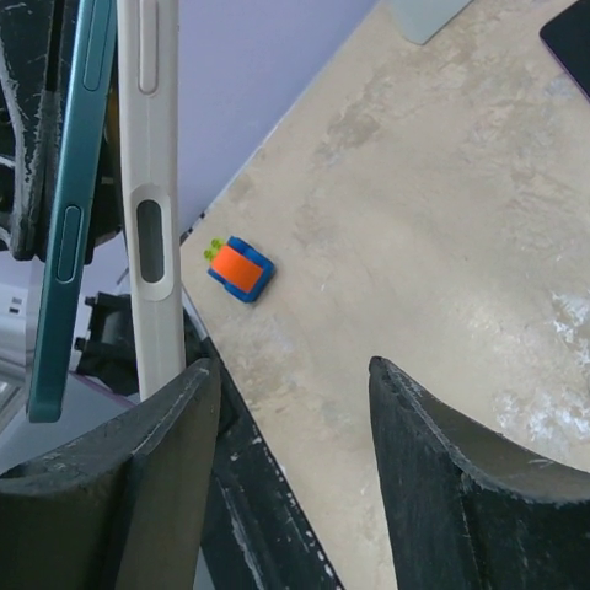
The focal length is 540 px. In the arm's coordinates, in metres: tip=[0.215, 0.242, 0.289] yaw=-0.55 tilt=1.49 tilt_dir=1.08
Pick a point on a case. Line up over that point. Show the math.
Case: pixel (148, 184)
Spot straight below the gripper: (578, 562)
Error right in the image: about 0.013 m, after correcting for the viewing angle (in raw pixels, the point is left of the landing spot)
Error up in the image: about 0.021 m
Image right, in the arm's axes = (cos(yaw), sin(yaw)) = (cos(-0.55), sin(-0.55)) = (0.853, -0.523)
Image up, in the arm's axes = (-sin(yaw), cos(yaw)) = (0.523, 0.853)
Move = error right * image right + error up * image up = 0.013 * (0.853, -0.523) + 0.021 * (0.523, 0.853) = (0.022, 0.011) m
Goal = tip + move = (0.215, 0.242) + (0.022, 0.011) = (0.237, 0.253) m
Length of the move = sqrt(0.022^2 + 0.011^2) = 0.025 m
Already lined up (within 0.02 m)? 0.025 >= 0.02, so no
